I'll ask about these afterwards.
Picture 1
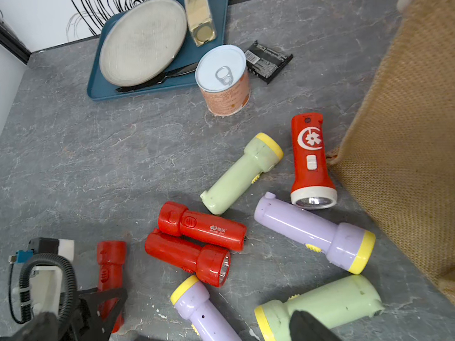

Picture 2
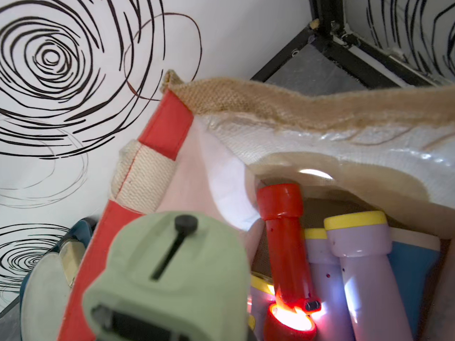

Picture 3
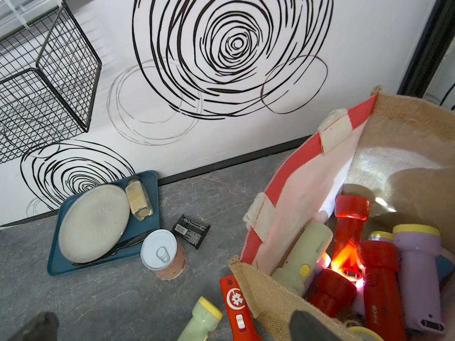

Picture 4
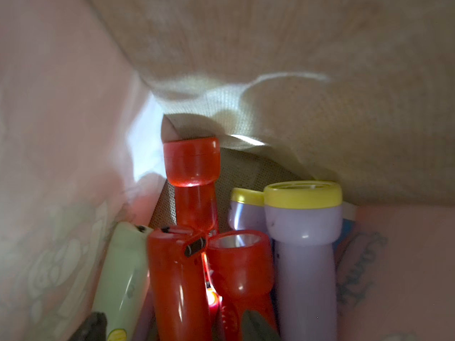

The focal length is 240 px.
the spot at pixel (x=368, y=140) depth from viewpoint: 4.4 in
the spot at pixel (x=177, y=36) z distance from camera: 3.0 in
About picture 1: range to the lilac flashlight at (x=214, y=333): 10.8 in
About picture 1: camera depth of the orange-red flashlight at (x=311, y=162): 12.6 in
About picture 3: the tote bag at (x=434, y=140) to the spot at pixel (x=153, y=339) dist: 18.5 in
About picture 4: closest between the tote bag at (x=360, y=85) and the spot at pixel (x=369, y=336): The tote bag at (x=360, y=85)
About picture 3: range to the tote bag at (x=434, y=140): 11.9 in
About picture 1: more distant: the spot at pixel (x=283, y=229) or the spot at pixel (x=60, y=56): The spot at pixel (x=60, y=56)
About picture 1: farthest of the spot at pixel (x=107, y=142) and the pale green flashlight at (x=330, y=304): The spot at pixel (x=107, y=142)
